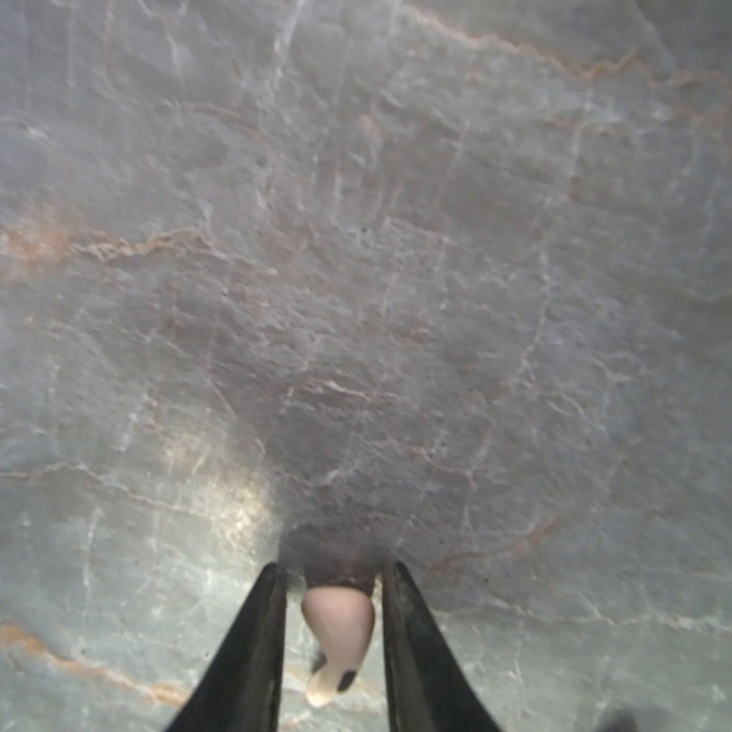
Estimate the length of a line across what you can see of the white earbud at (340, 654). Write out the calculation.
Physical size ≈ 2.6 cm
Edge pixels: (337, 586), (342, 692)
Size in the image = sqrt((342 - 337)^2 + (692 - 586)^2) = 106 px
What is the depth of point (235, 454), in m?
0.094
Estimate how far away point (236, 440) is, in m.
0.093
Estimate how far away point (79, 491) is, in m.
0.100
